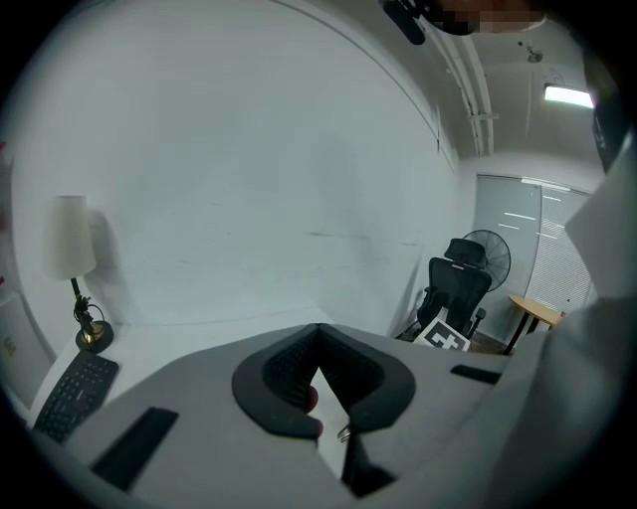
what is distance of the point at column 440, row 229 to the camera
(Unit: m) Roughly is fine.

Around 1.37 metres.

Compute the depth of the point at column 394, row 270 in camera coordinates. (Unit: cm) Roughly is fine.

93 centimetres.

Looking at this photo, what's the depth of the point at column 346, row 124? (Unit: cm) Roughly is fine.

The depth is 50 centimetres.

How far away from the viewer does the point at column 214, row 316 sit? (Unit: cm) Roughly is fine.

Looks like 41 centimetres.

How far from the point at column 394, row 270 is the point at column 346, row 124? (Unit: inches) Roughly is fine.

Approximately 34 inches.

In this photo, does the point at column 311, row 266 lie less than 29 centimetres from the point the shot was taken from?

no

